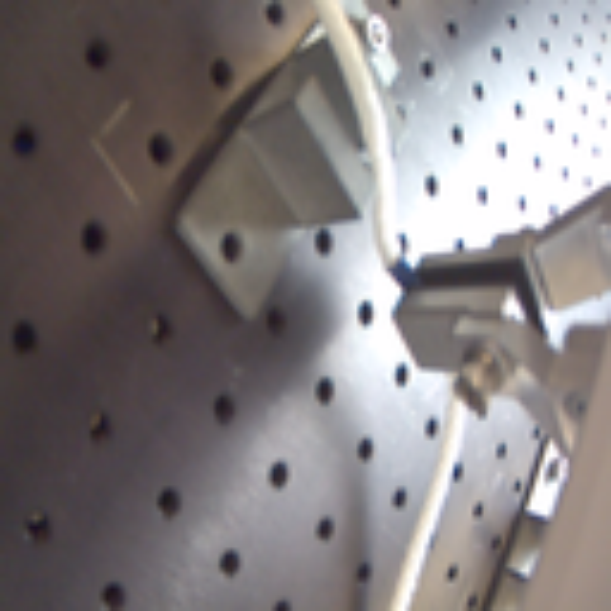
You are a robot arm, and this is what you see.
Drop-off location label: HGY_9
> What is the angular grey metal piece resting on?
It is resting on a metal surface with rows of holes.
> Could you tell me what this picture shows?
It shows a blurry, tilted view of a metal surface full of evenly spaced holes, with an angular grey metal piece on it and a pale cable running past some grey hardware on the right.
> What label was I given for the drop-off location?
The drop-off location label is HGY_9.
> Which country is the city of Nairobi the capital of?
Nairobi is the capital of Kenya.
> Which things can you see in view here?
A perforated metal surface, an angular grey metal piece, a pale cable and some grey hardware.
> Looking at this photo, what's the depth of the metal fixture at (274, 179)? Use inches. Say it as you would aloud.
Five inches
